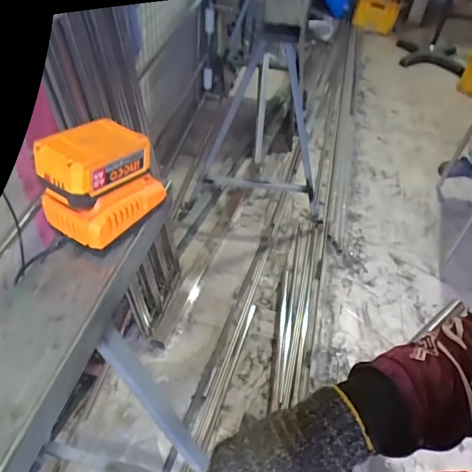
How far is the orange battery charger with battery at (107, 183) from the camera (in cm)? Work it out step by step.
Opposite edges: (64, 130), (104, 249)
Physical size ≈ 14.7 cm
Apparent size = sqrt((104 - 64)^2 + (249 - 130)^2) = 126 px
Focal length ≈ 430 px
Depth = focal length * physical size / apparent size = 430 * 14.7 / 126 = 50.2 cm
